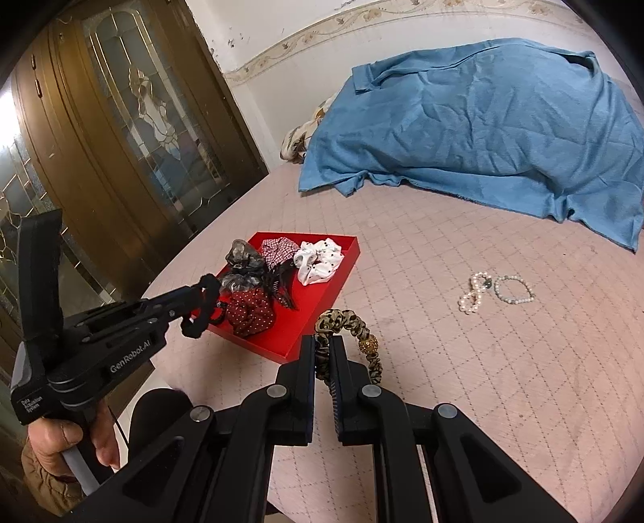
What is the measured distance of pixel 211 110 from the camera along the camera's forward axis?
941 mm

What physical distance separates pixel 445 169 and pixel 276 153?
1.041 m

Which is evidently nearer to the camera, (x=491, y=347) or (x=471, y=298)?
(x=491, y=347)

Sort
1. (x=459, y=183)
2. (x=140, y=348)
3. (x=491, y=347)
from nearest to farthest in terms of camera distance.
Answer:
(x=140, y=348) < (x=491, y=347) < (x=459, y=183)

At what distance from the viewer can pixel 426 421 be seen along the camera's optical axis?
0.211 feet

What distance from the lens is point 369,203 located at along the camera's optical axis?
542 mm

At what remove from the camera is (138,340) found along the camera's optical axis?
111mm

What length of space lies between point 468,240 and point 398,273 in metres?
0.144

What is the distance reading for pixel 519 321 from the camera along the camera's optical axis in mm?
240

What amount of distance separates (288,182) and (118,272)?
2.691 feet

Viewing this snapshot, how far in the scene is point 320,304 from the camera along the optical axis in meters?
0.338

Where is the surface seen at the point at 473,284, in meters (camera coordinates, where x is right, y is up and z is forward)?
(0.219, -0.008, 0.298)

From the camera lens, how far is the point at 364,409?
73 mm

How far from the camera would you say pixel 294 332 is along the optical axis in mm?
346

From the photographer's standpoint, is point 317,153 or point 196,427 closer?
point 196,427

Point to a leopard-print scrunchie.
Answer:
(353, 326)

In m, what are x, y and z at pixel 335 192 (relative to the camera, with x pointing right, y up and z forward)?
(0.047, 0.228, 0.627)

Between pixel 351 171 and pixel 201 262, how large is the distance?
0.475 meters
